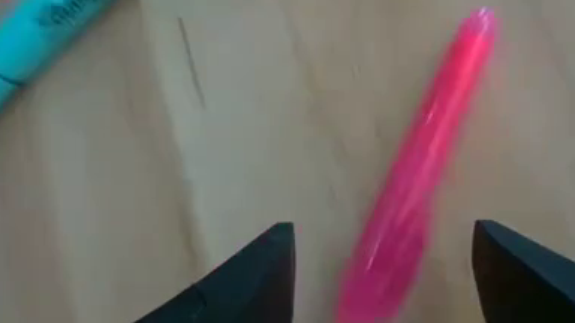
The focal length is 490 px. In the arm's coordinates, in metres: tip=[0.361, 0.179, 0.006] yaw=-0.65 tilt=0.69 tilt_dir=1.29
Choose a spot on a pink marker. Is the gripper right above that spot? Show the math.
Pink marker: pixel (414, 175)
Where the gripper would land: (406, 252)
Gap right in the picture: about 0.003 m
Gap up in the picture: about 0.019 m
Picture right, in the arm's axes = (cos(yaw), sin(yaw)) = (cos(-0.65), sin(-0.65)) = (0.796, -0.605)
Picture up, in the arm's axes = (-sin(yaw), cos(yaw)) = (0.605, 0.796)
Move = gap right * picture right + gap up * picture up = 0.003 * (0.796, -0.605) + 0.019 * (0.605, 0.796) = (0.014, 0.013) m
Goal = tip + move = (0.361, 0.179) + (0.014, 0.013) = (0.375, 0.192) m
Length of the move = sqrt(0.014^2 + 0.013^2) = 0.019 m
Lined up (within 0.02 m)? 0.019 < 0.02, so yes
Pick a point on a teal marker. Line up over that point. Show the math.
Teal marker: pixel (59, 9)
Where the gripper would land: (406, 252)
Gap right in the picture: about -0.109 m
Gap up in the picture: about 0.078 m
Picture right, in the arm's axes = (cos(yaw), sin(yaw)) = (cos(-0.65), sin(-0.65)) = (0.796, -0.605)
Picture up, in the arm's axes = (-sin(yaw), cos(yaw)) = (0.605, 0.796)
Move = gap right * picture right + gap up * picture up = -0.109 * (0.796, -0.605) + 0.078 * (0.605, 0.796) = (-0.040, 0.128) m
Goal = tip + move = (0.361, 0.179) + (-0.040, 0.128) = (0.321, 0.307) m
Length of the move = sqrt((-0.040)^2 + 0.128^2) = 0.134 m
Lined up to begin with (within 0.02 m)? 0.134 >= 0.02, so no
